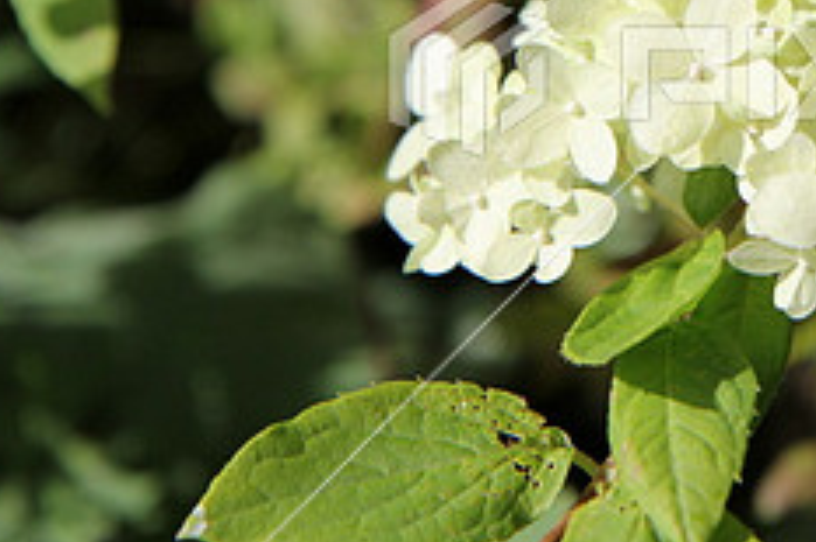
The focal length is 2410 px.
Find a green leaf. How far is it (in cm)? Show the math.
Position in the image: (386, 477)
Opposite edges: (194, 508), (569, 445)
Size in pixels = √((569 − 194)² + (508 − 445)²) = 380 px
Physical size ≈ 8.3 cm
Distance = focal length × physical size / size in pixels = 2410 × 8.3 / 380 = 52.6 cm
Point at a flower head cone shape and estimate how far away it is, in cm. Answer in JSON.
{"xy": [779, 82], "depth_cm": 50.0}
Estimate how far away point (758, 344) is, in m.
0.534
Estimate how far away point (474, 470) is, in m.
0.528
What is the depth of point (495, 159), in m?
0.528
